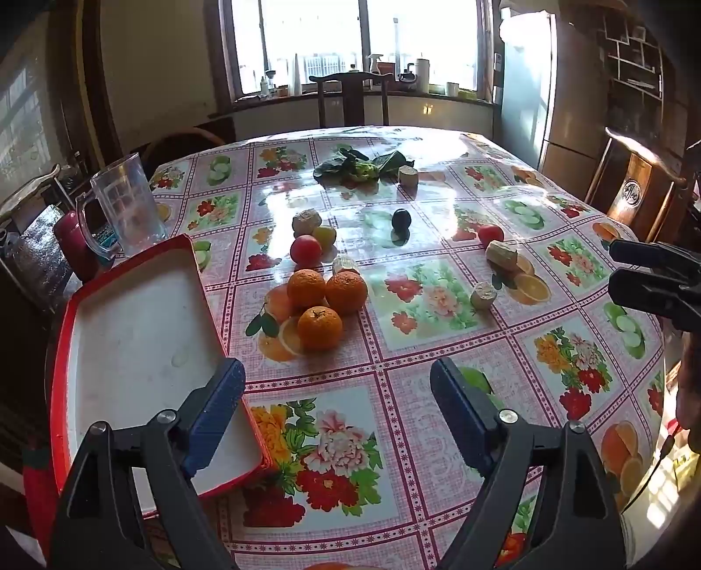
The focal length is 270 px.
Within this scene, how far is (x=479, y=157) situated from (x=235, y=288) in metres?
0.544

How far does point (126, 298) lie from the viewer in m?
0.262

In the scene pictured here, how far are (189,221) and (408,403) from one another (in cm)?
40.8

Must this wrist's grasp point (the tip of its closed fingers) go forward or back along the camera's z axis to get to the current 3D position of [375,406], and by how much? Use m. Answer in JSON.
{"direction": "forward", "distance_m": 0.044}

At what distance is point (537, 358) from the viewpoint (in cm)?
18.3

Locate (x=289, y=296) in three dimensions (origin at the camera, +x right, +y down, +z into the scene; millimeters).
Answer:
(-42, 7, 237)

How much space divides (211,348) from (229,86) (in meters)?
1.710

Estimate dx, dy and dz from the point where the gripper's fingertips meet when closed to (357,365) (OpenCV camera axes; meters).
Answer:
(0.016, 0.024, 0.068)

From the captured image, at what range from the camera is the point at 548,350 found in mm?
186

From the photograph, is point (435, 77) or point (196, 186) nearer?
point (196, 186)

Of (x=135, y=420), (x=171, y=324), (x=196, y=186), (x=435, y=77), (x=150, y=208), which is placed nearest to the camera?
(x=135, y=420)

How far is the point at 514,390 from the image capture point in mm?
168

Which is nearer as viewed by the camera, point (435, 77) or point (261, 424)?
point (261, 424)

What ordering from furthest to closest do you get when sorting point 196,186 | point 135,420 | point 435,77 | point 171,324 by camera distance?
point 435,77 → point 196,186 → point 171,324 → point 135,420

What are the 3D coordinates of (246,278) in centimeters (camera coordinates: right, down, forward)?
(-9.6, -1.0, 27.8)

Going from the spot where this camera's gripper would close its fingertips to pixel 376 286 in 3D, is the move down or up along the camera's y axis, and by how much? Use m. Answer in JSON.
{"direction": "up", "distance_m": 0.036}

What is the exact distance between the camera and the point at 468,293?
24.5cm

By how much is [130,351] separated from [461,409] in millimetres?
284

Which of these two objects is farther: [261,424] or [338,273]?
[338,273]

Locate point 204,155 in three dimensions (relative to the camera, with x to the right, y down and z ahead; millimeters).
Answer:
(-276, -275, 468)

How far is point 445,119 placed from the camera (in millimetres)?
1406

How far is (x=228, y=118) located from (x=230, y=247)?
1.502 m

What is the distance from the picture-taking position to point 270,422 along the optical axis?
6.65 inches

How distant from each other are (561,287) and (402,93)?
5.185 feet

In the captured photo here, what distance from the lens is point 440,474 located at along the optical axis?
13.4 cm

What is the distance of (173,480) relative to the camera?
1.71 inches

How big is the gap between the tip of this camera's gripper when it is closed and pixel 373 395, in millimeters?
70
